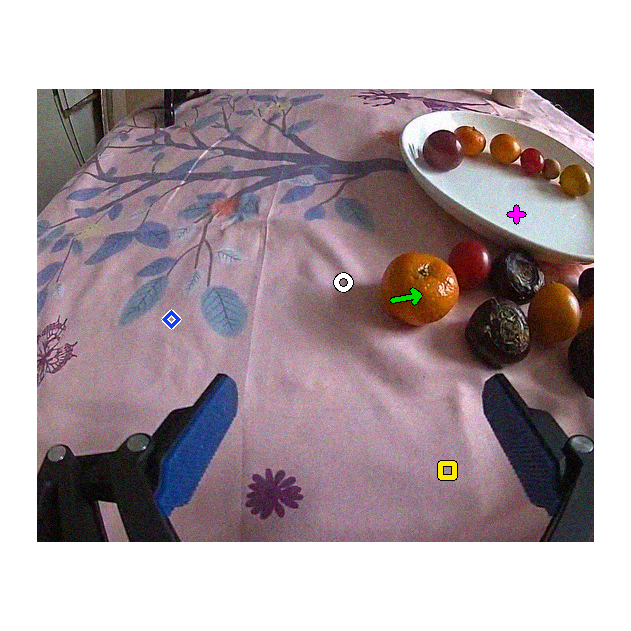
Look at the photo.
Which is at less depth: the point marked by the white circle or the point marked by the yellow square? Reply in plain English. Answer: Measured from the camera, the closer of the point marked by the white circle and the point marked by the yellow square is the point marked by the yellow square.
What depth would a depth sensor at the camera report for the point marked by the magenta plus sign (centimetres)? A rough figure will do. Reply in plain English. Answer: In this image, the depth of the point marked by the magenta plus sign is roughly 24 cm.
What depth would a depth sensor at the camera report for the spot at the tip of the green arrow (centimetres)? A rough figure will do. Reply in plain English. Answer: The camera's distance to the spot at the tip of the green arrow comes out to 17 cm.
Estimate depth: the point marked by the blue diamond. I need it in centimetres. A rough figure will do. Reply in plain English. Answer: Along the camera's viewing axis, the point marked by the blue diamond is 20 cm out.
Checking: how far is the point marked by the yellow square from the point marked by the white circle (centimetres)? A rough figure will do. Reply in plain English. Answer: A string stretched from the point marked by the yellow square to the point marked by the white circle would measure 13 cm.
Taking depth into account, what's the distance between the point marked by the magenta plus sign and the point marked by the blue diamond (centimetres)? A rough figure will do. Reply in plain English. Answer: The estimated distance from the point marked by the blue diamond to the point marked by the magenta plus sign is 29 cm.
